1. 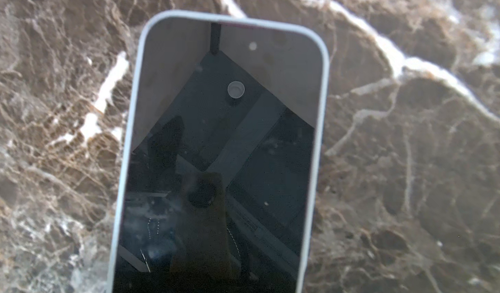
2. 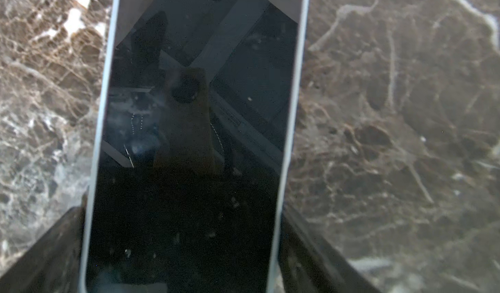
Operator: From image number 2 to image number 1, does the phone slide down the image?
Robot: yes
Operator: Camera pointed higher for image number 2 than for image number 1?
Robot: no
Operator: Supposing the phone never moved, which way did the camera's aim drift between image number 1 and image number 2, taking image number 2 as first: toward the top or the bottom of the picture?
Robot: the top
